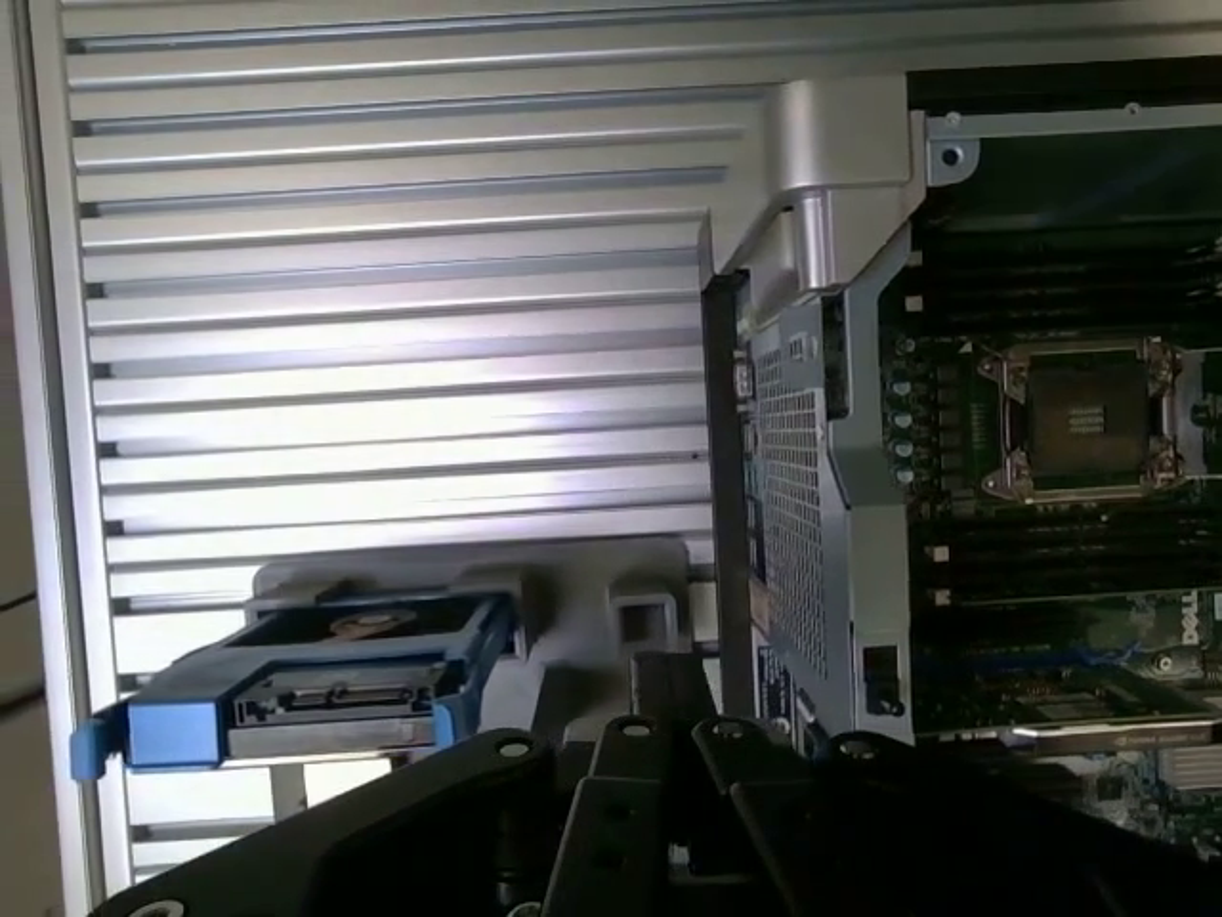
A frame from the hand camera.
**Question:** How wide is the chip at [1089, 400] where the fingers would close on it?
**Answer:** 6 centimeters

